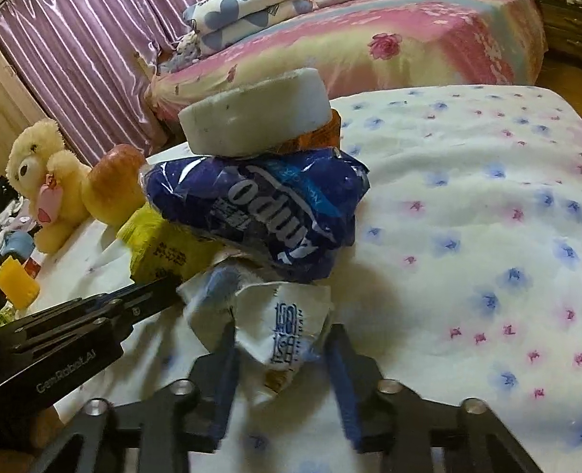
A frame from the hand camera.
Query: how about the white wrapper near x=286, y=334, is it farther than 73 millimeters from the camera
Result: Yep
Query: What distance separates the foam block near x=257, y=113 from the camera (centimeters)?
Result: Approximately 10.3 centimeters
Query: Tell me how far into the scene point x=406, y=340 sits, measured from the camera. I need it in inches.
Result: Approximately 4.3 inches
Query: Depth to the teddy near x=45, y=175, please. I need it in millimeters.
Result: Approximately 337 millimeters
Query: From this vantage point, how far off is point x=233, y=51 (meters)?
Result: Approximately 1.013 meters
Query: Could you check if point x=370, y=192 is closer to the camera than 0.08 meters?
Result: Nope
